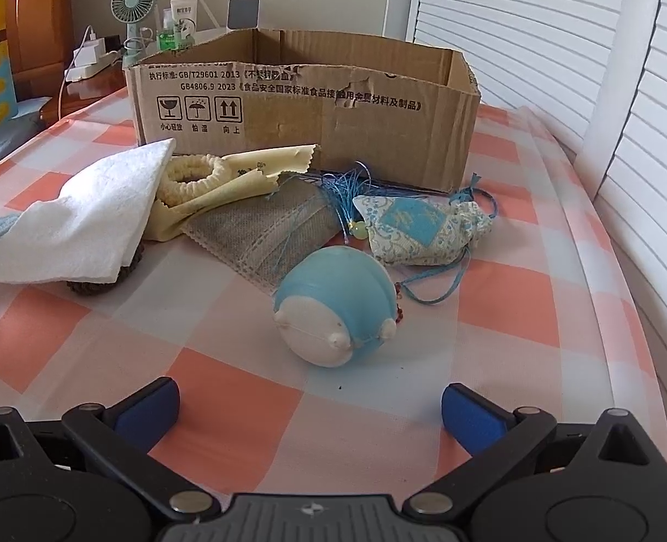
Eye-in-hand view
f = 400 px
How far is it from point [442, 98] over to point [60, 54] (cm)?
89
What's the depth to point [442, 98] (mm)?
228
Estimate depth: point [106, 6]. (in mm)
775
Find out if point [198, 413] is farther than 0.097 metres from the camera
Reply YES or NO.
YES
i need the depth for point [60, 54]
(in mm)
664
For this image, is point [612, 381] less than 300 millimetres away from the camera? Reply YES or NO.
YES
